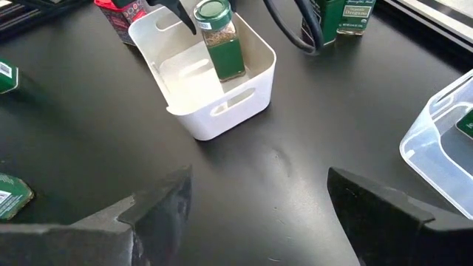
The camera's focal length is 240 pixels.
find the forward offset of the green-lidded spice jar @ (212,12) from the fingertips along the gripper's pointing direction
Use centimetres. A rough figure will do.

Close to 22 centimetres.

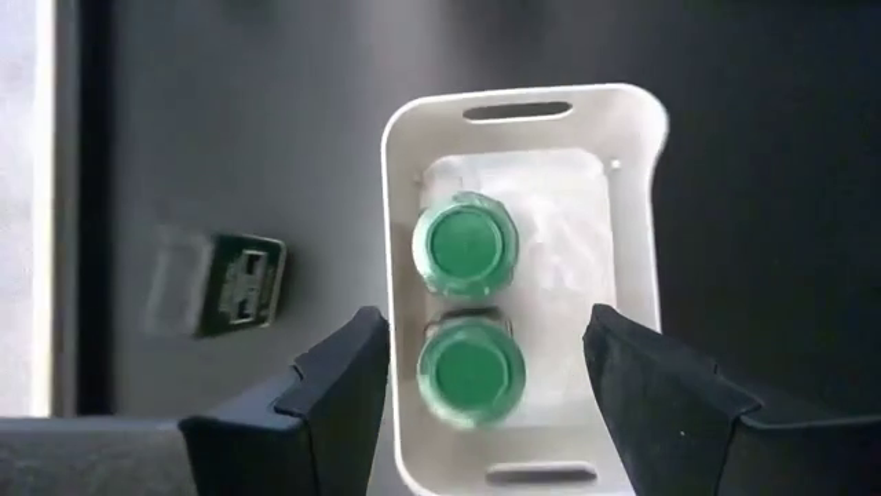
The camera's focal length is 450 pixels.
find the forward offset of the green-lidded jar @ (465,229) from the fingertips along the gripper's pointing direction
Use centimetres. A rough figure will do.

Close to 8 centimetres.

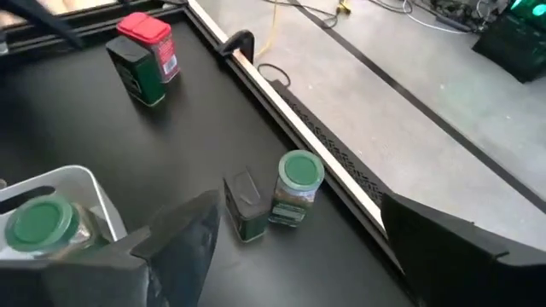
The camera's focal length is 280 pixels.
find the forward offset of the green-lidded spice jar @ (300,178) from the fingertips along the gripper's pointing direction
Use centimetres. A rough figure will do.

Close to 14 centimetres.

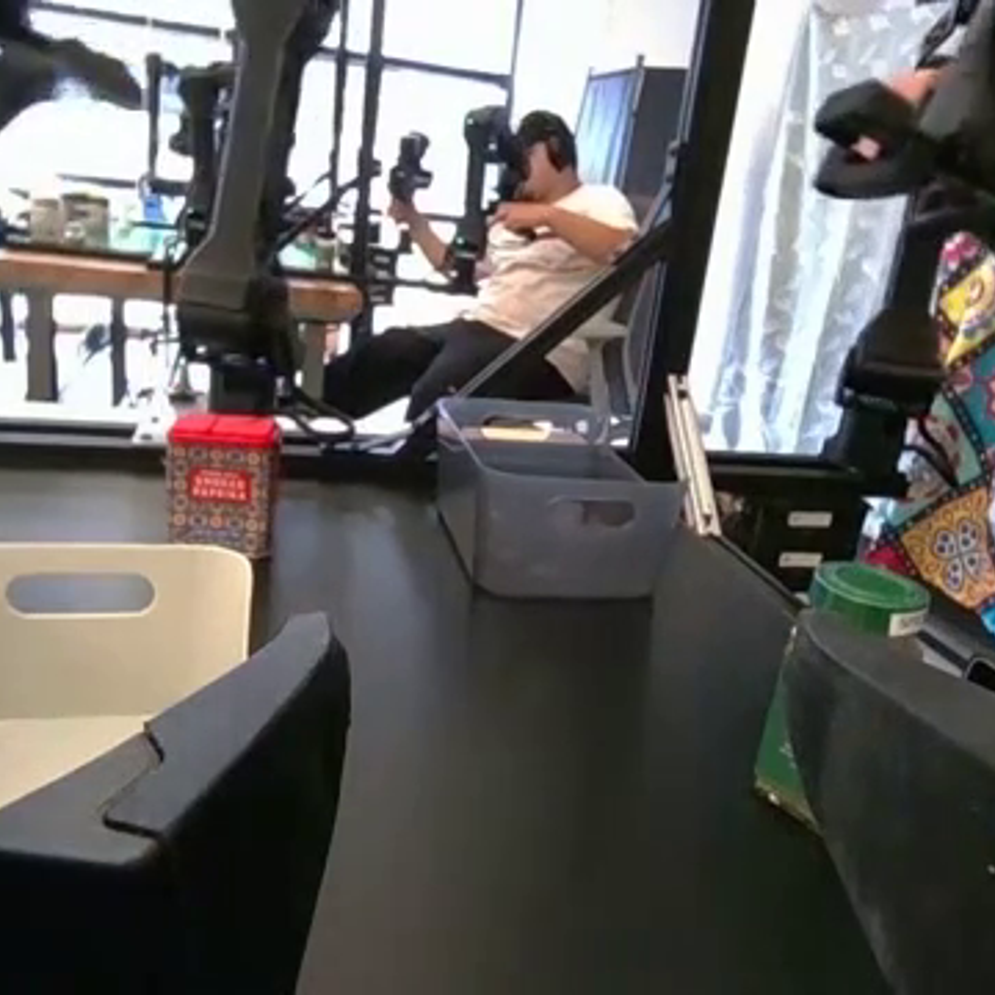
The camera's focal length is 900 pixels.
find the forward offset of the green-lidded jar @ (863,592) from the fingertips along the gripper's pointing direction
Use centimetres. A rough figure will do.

Close to 23 centimetres.

